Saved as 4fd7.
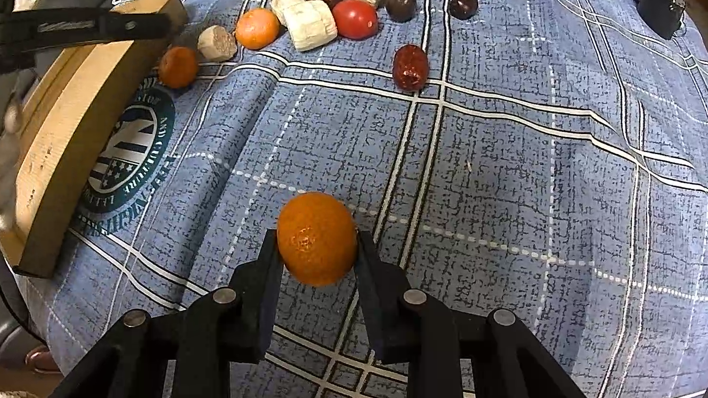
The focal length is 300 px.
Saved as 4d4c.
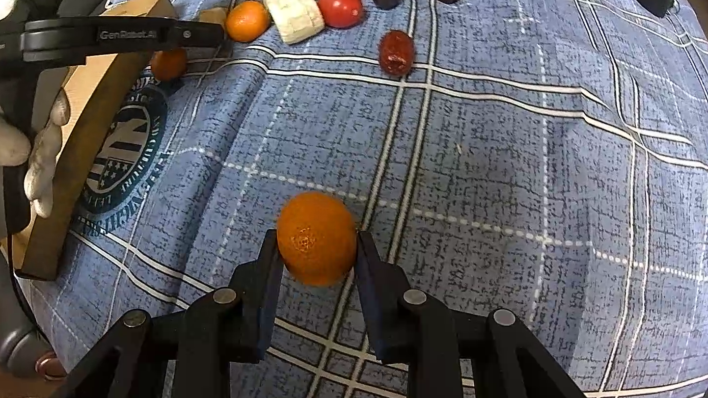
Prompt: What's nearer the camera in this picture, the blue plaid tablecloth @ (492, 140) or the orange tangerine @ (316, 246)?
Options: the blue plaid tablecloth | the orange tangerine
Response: the orange tangerine

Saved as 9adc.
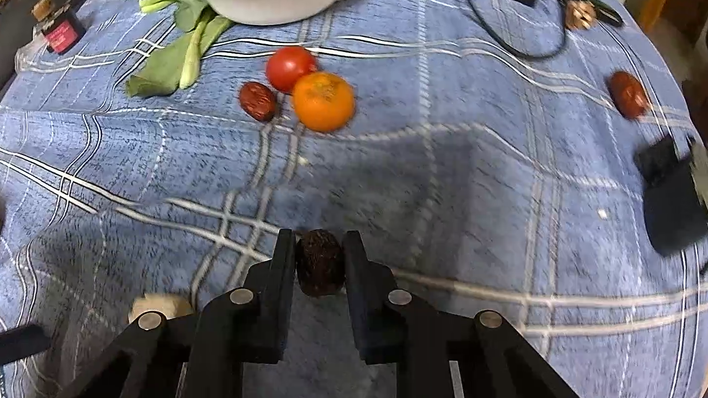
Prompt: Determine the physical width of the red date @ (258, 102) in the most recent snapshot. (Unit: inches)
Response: 0.8 in

